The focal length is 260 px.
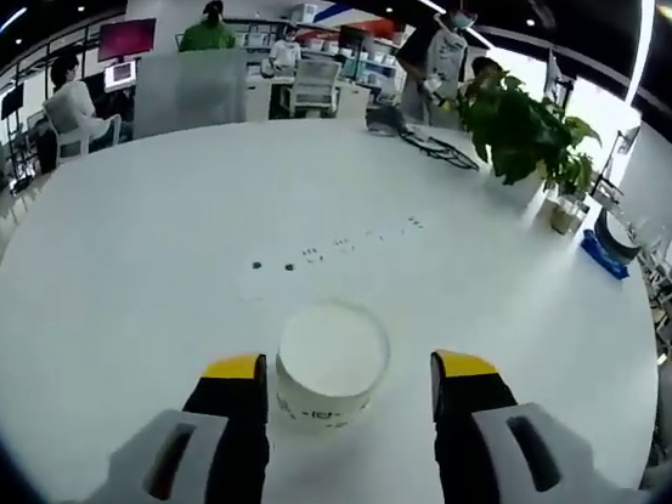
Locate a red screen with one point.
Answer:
(129, 37)

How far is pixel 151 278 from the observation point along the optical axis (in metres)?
0.22

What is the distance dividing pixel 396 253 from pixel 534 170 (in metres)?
0.42

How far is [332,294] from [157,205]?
291mm

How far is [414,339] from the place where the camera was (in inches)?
8.50

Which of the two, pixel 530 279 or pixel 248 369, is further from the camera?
pixel 530 279

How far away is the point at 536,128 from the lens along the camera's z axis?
334mm

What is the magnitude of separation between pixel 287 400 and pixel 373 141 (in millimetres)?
688

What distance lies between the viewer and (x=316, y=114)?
245.6 centimetres

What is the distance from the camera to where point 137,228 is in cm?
26.7

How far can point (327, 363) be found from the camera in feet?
0.35

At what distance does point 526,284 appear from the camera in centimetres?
28.9

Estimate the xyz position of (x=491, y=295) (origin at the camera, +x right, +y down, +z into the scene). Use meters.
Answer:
(0.188, 0.056, 0.267)

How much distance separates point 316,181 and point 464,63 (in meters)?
1.43

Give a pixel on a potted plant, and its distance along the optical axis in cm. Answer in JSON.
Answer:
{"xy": [519, 134], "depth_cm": 38.2}

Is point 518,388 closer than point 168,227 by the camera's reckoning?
Yes

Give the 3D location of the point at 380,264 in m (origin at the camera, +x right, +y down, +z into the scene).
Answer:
(0.051, 0.014, 0.288)

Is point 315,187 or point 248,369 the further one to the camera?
point 315,187

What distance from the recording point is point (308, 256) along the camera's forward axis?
281mm
